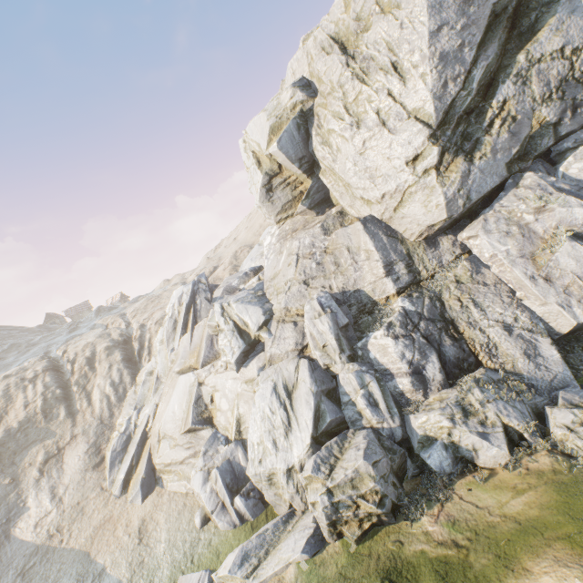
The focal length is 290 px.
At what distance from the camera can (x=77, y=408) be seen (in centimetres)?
2822

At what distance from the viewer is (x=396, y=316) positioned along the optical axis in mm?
14406

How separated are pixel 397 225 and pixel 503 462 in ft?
38.7

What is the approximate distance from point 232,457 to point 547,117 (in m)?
22.9

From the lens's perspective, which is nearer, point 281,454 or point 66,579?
point 281,454

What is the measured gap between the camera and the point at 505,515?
827cm

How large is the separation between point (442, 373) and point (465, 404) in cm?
171

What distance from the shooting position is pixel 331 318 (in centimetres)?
1512

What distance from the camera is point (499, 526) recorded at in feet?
26.6

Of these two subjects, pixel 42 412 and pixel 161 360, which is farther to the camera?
pixel 42 412

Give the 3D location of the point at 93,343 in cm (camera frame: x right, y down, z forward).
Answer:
(-2566, 678, 3775)

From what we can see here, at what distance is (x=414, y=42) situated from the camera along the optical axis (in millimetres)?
13375

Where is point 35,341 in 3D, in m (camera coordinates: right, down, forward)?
(-49.77, 9.67, 56.78)

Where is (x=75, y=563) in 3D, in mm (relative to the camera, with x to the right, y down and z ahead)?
(-11945, 15012, 16094)

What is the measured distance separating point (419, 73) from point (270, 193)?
12178 millimetres

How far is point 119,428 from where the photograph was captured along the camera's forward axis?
78.5ft

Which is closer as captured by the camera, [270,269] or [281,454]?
[281,454]

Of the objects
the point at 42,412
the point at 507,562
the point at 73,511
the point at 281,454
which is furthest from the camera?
the point at 42,412

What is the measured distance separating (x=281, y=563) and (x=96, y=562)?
39.6 feet

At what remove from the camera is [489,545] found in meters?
7.84

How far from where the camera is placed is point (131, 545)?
15781 millimetres

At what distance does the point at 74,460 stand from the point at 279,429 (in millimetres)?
19958

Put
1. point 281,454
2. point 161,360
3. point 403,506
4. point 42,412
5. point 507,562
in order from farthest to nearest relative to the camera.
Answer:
point 42,412
point 161,360
point 281,454
point 403,506
point 507,562
